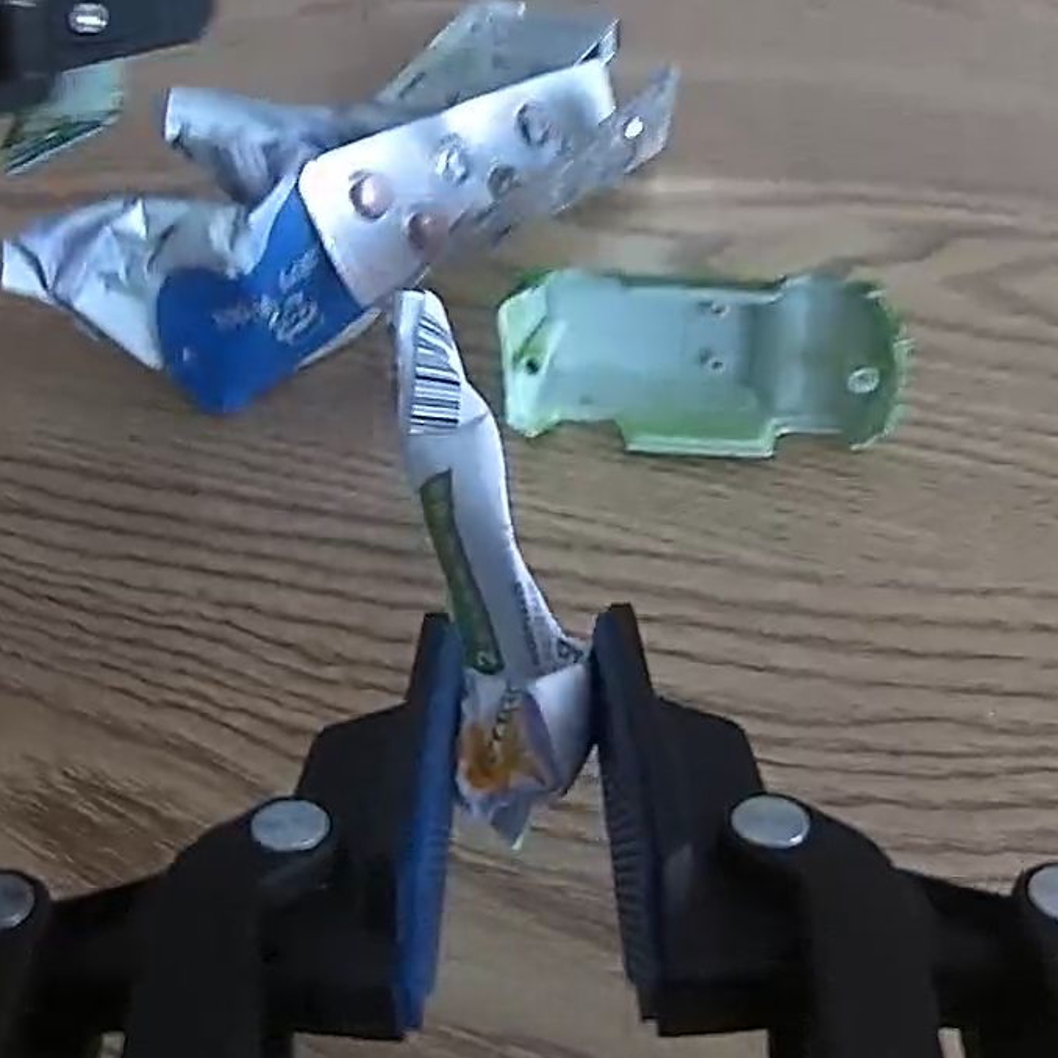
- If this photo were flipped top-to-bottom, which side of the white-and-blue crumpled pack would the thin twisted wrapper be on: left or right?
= right
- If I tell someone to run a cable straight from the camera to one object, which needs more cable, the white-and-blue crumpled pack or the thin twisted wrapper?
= the white-and-blue crumpled pack
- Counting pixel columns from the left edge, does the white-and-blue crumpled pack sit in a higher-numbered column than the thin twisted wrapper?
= no
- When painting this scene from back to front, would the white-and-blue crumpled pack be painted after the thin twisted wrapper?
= no
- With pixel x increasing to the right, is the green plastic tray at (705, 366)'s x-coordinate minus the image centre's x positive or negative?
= positive
